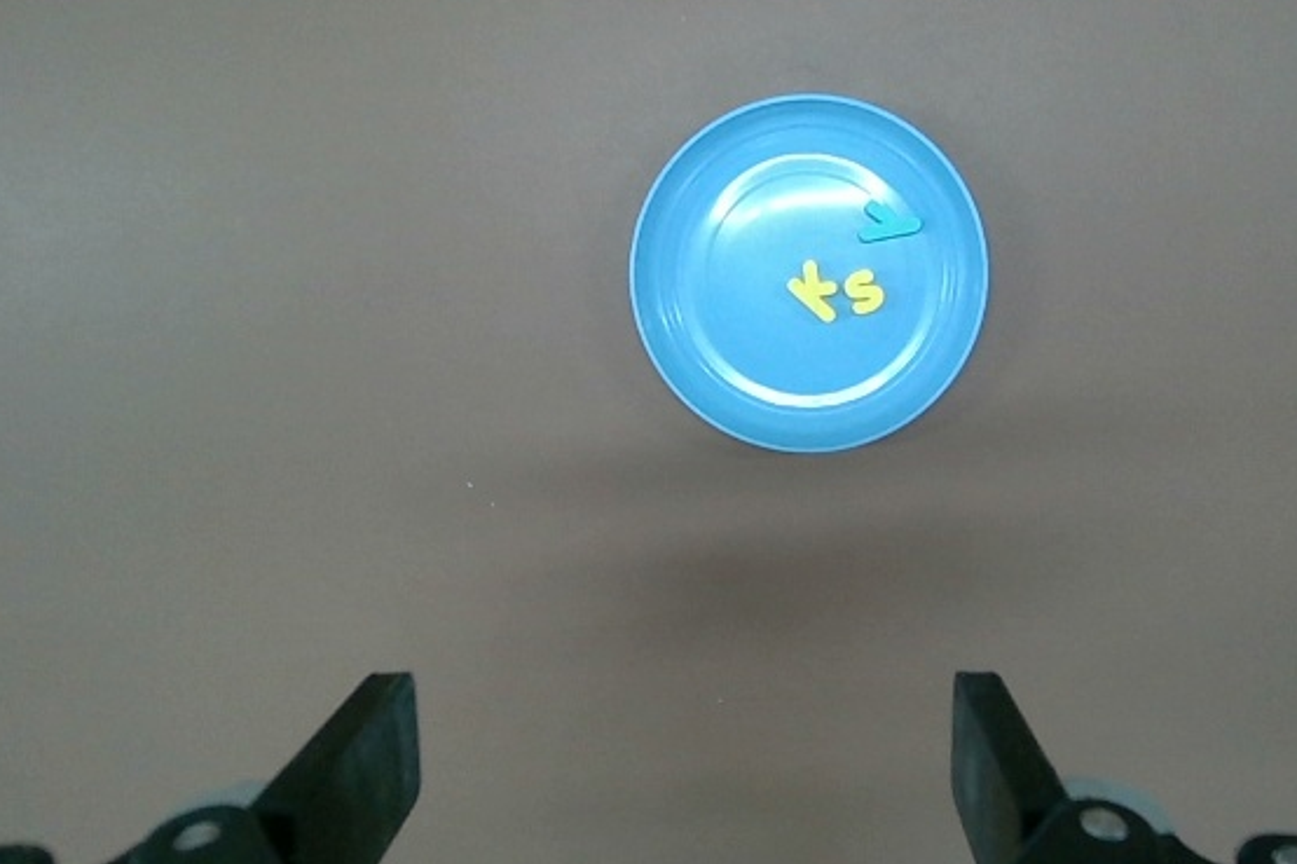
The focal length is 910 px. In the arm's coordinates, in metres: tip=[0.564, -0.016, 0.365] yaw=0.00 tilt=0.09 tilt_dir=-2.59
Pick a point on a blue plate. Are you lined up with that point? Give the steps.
Blue plate: pixel (808, 268)
Going straight down, the gripper lands at: (773, 374)
Error right in the image ≈ 0.020 m
Error up in the image ≈ 0.060 m
Image right, in the arm's axes = (cos(yaw), sin(yaw)) = (cos(0.00), sin(0.00)) = (1.000, 0.000)
Image up, in the arm's axes = (-sin(yaw), cos(yaw)) = (0.000, 1.000)
Move = error right · image right + error up · image up = 0.020 · (1.000, 0.000) + 0.060 · (0.000, 1.000) = (0.020, 0.060) m
Goal = tip + move = (0.564, -0.016) + (0.020, 0.060) = (0.584, 0.044) m
Length of the move = √(0.020² + 0.060²) = 0.063 m
Lined up (within 0.02 m)? 0.063 ≥ 0.02, so no
